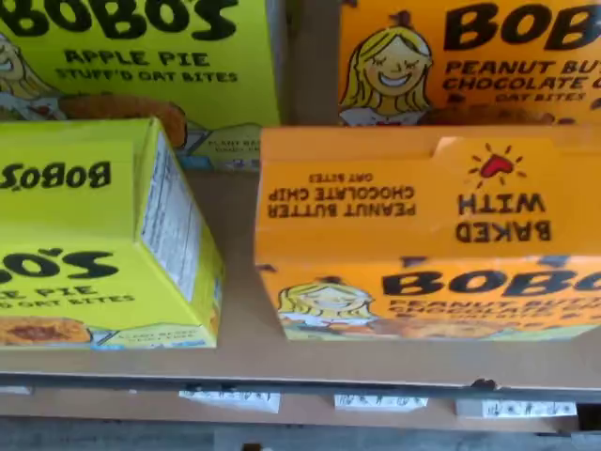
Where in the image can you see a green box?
(x=104, y=236)
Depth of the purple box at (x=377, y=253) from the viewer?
Purple box not visible
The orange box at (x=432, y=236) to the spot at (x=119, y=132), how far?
About 10.9 cm
